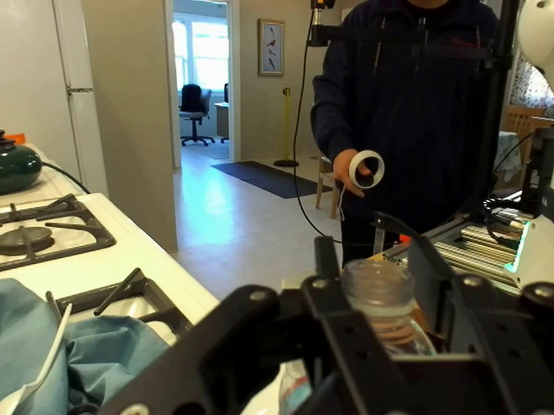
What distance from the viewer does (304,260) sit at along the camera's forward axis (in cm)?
286.6

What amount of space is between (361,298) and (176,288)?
440 mm

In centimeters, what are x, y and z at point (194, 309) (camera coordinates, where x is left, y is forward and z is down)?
(9.7, 50.3, 12.1)

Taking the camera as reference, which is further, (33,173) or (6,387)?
(33,173)

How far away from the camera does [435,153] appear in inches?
44.99

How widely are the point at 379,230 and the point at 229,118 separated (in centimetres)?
496.7

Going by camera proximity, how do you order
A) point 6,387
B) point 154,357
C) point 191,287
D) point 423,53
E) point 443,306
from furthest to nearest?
point 423,53, point 191,287, point 154,357, point 6,387, point 443,306

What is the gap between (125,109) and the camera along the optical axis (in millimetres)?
2455

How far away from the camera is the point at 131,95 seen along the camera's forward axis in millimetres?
2458

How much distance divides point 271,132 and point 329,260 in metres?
5.642

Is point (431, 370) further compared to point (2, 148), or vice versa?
point (2, 148)

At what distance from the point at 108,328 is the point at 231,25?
528.9cm

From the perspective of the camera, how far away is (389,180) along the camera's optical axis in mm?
1190

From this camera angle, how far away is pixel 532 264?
541 mm

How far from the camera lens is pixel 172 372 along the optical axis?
0.090 metres

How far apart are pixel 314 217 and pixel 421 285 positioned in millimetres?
3586

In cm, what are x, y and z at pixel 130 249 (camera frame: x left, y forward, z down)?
(22.8, 67.3, 6.6)

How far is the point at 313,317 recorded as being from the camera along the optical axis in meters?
0.108

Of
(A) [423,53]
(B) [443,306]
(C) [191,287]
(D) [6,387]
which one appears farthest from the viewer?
(A) [423,53]

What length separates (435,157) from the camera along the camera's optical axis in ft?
3.756

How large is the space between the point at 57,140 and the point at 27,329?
1.432 m

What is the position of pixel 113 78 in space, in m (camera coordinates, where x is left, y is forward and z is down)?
(0.892, 2.371, -0.710)

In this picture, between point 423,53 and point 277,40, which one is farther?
point 277,40
